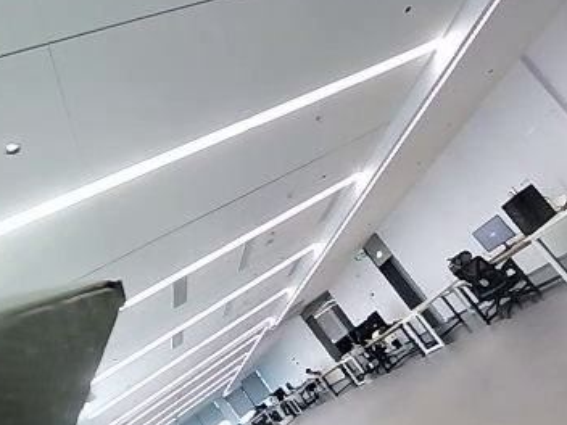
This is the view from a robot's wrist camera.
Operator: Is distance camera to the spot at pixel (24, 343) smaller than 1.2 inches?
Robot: Nope.
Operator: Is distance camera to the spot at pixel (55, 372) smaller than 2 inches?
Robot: Nope.
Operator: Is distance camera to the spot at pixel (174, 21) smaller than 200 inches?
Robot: Yep.
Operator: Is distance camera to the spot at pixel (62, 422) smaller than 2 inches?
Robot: Nope.
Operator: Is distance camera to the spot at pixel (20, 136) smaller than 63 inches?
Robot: Nope.
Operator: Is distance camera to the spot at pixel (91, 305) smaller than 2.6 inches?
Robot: Nope.
